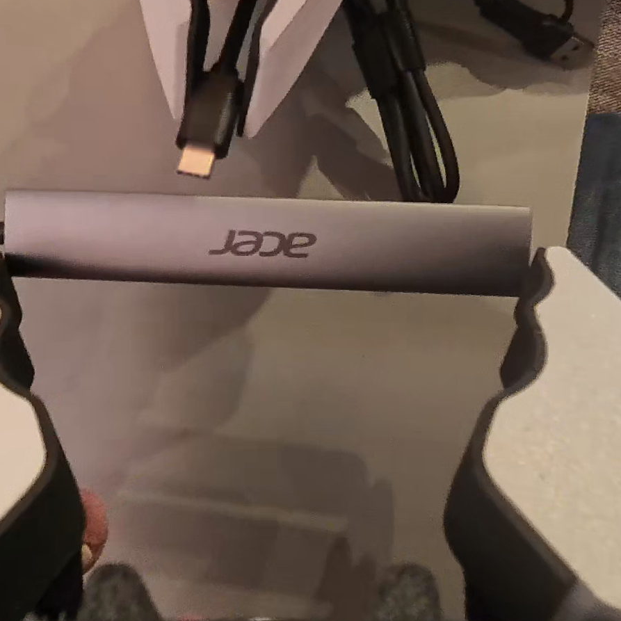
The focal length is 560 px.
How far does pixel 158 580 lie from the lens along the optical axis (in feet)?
0.574

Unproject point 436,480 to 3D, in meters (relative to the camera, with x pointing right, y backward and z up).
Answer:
(0.041, -0.197, -0.056)

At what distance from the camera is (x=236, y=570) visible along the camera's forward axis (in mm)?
180

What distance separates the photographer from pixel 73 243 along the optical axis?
12.6 centimetres

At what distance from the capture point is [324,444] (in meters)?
0.193

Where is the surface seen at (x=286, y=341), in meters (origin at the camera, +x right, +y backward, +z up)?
(-0.010, -0.198, -0.010)

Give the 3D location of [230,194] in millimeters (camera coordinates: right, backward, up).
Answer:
(-31, -206, 44)

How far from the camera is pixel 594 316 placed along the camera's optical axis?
0.101 metres

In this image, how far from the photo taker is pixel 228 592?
0.584 ft

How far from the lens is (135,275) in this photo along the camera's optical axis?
0.129 metres

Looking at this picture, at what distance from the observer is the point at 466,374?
0.678 feet

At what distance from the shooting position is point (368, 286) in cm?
13.3
